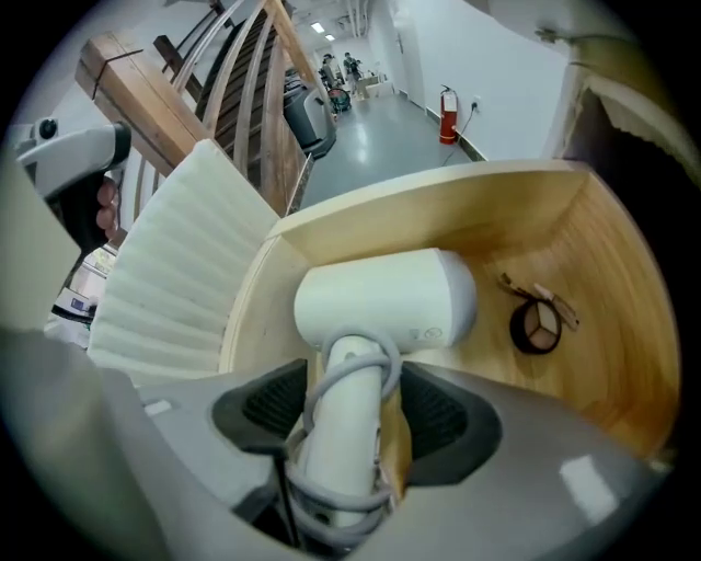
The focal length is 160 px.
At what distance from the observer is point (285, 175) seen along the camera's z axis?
1.019 m

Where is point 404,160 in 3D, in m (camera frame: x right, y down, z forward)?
(0.414, -0.965, 1.136)

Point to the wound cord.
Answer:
(372, 362)

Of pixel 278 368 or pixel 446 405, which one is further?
pixel 278 368

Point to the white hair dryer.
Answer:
[383,301]

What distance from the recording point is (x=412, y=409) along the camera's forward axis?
0.072 metres

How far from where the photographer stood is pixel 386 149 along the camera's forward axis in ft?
4.188

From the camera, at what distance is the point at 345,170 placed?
4.221 feet

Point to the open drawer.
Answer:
[613, 318]

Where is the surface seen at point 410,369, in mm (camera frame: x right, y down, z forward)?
(29, 47, 77)

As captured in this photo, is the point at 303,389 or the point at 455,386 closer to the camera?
the point at 455,386

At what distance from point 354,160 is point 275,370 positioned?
1.696m

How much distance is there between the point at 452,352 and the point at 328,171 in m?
1.651

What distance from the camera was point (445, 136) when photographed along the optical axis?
103.5 centimetres

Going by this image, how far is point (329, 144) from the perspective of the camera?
144.1 cm

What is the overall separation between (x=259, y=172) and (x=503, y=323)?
47.92 inches

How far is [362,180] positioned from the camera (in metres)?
1.163

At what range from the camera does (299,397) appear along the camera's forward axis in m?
0.079

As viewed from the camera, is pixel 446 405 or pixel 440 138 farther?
pixel 440 138

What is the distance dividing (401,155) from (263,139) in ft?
3.540
